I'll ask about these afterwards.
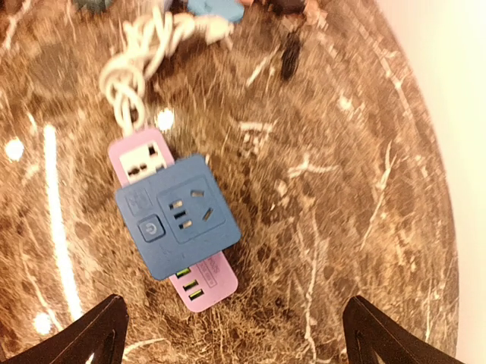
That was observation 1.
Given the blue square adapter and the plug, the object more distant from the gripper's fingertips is the plug.
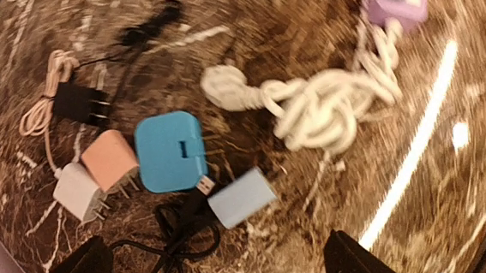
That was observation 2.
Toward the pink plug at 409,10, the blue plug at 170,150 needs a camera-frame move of 197 millimetres to the right, 117 millimetres up and 41 millimetres back.
